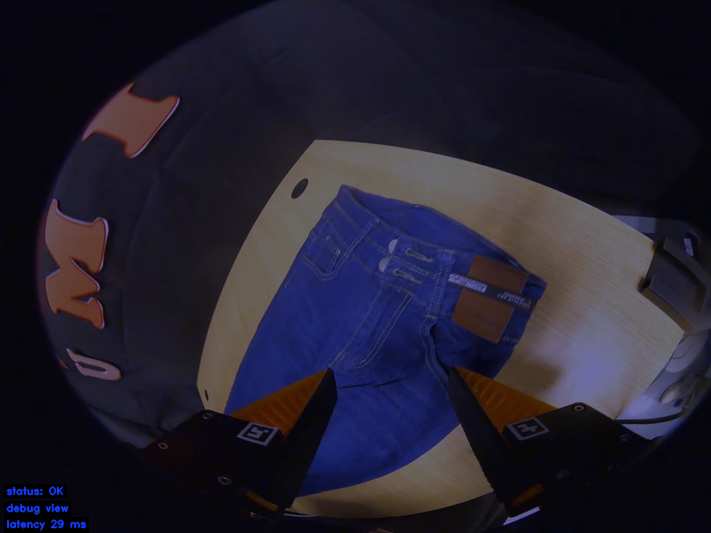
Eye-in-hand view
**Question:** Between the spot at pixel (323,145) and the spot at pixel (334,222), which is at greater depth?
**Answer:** the spot at pixel (323,145)

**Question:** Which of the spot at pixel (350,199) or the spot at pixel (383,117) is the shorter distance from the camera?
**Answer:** the spot at pixel (350,199)

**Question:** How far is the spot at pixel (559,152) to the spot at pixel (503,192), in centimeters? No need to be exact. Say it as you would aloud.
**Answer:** fifty-two centimetres

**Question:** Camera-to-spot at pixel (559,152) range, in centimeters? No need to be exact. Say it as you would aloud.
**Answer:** thirty-nine centimetres

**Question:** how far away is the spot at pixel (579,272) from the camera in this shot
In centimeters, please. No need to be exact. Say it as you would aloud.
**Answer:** thirteen centimetres

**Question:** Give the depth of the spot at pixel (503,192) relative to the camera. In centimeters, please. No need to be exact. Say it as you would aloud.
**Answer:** nineteen centimetres

